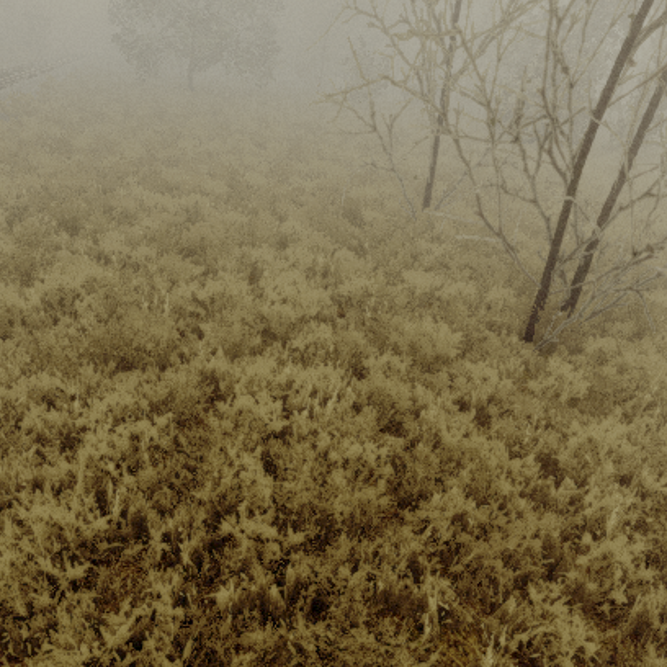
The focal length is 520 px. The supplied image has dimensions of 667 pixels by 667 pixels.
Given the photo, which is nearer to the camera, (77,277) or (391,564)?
(391,564)

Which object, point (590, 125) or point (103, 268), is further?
point (103, 268)

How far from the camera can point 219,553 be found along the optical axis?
12.2 ft

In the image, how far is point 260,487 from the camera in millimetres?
3568

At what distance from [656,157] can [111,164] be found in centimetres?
1936

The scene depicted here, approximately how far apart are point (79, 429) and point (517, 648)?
384cm

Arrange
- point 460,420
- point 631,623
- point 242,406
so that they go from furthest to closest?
1. point 460,420
2. point 242,406
3. point 631,623

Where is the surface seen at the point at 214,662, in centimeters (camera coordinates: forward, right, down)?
(281, -67, 186)

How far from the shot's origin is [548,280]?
680 centimetres

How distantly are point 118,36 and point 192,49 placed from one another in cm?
446

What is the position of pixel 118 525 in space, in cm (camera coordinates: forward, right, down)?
(372, -162, 144)

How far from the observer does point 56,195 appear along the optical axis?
9896 mm

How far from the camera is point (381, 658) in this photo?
268 centimetres

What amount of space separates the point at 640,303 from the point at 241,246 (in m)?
6.16

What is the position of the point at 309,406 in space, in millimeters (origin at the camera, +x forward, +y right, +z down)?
(5126, -254, 726)

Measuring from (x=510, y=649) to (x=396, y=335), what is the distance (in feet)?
10.3

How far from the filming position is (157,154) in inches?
534

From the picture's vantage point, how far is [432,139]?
9.47 m

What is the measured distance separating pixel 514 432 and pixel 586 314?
3243 mm

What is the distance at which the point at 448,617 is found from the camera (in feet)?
11.3

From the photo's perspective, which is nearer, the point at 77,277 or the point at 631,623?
the point at 631,623

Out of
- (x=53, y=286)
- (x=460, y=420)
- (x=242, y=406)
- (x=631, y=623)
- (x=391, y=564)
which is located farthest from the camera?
(x=53, y=286)

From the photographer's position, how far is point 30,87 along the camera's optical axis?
2523cm
